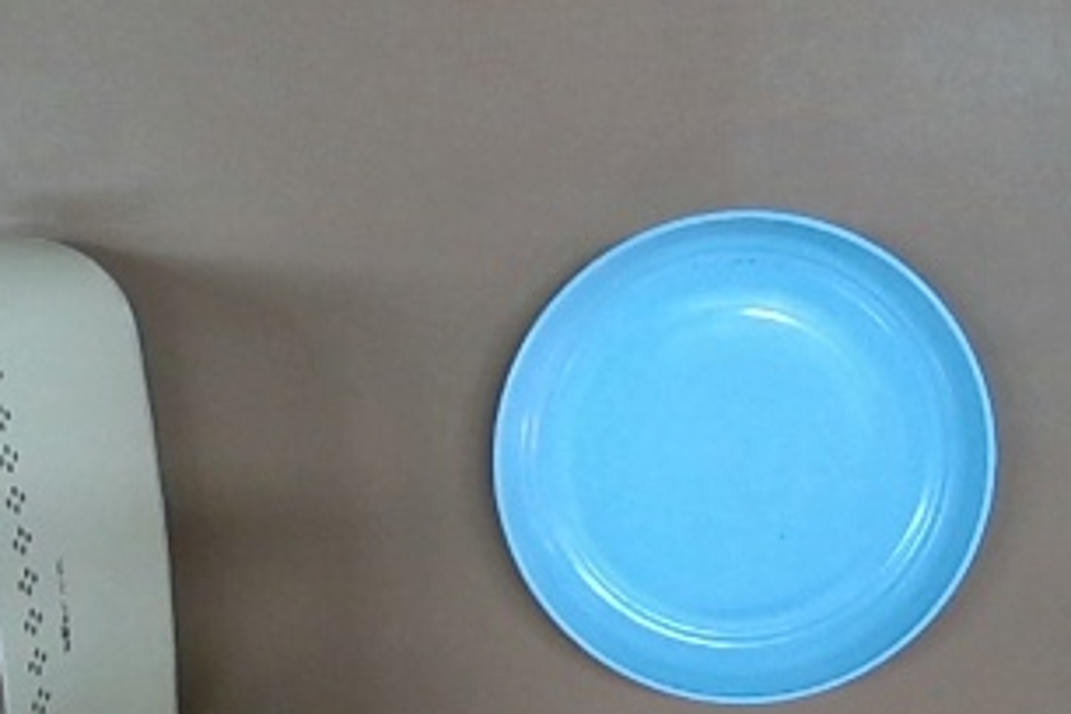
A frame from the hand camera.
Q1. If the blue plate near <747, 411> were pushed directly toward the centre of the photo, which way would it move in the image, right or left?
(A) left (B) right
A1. A

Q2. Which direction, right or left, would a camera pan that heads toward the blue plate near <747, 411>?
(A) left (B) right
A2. B

